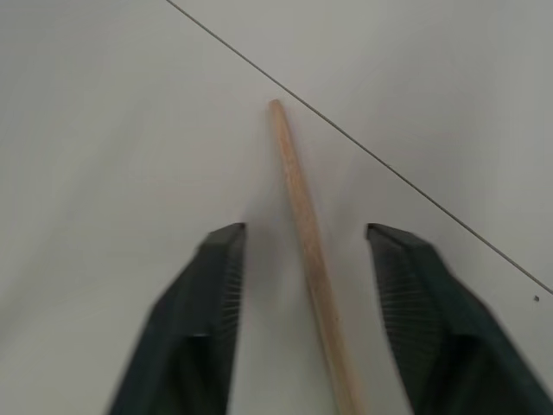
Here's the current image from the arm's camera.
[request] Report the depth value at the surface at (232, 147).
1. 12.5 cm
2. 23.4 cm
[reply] 1
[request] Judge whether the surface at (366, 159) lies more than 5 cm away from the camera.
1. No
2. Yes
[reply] 2
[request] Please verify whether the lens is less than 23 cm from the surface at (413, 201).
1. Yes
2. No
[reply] 1
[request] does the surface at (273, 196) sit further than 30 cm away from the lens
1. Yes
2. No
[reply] 2
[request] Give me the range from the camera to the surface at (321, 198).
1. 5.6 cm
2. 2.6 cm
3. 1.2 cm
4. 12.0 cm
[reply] 4
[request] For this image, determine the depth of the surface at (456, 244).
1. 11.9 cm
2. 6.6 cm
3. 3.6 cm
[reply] 1
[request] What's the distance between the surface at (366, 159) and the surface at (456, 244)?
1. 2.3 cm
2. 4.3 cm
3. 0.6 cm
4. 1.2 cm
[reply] 2
